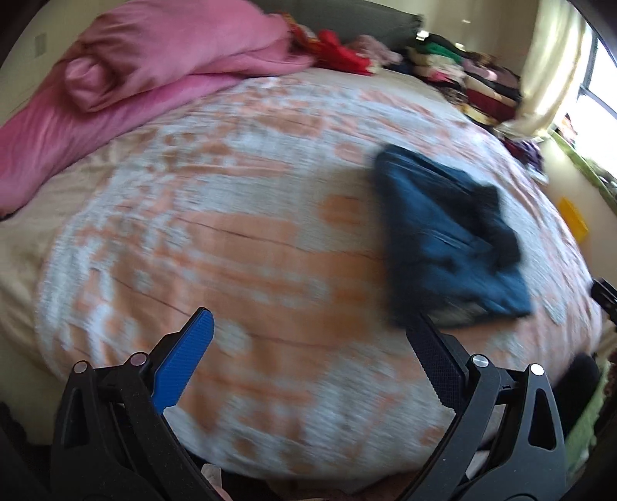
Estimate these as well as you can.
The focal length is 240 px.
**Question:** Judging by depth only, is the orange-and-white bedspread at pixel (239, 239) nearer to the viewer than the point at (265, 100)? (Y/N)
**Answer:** Y

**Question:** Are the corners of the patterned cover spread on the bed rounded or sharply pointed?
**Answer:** The corners of the patterned cover are rounded.

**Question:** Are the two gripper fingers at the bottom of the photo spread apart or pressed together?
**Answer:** The two gripper fingers are spread apart.

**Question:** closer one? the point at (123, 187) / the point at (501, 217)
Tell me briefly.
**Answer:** Should be the point at (501, 217).

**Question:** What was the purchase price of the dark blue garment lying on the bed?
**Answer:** The photo does not show what the dark blue garment cost, so its price cannot be determined.

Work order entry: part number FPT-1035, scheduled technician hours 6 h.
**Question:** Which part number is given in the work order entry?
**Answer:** The part number given in the work order entry is FPT-1035.

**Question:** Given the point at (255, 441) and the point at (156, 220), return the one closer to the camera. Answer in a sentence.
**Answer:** The point at (255, 441) sits closer.

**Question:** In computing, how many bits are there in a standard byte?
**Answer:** A standard byte consists of eight bits.

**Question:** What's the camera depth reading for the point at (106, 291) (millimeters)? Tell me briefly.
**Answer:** Estimated at 141 mm.

